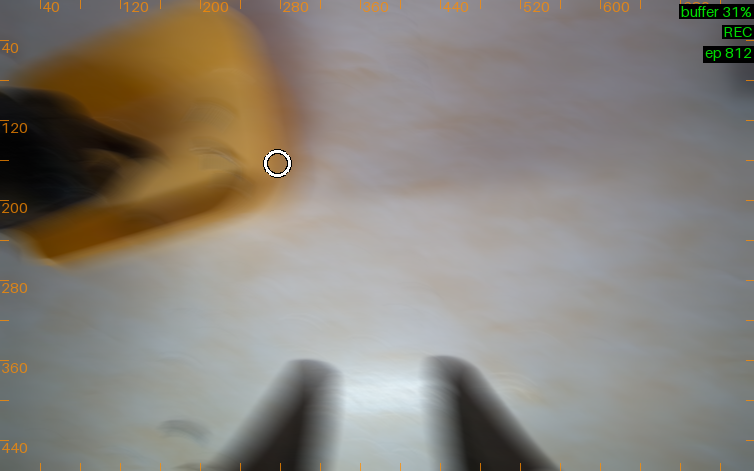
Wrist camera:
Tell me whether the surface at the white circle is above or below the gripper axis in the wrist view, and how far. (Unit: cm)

4 cm up

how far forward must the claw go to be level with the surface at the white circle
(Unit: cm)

About 15 cm

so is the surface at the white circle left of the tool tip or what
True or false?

True

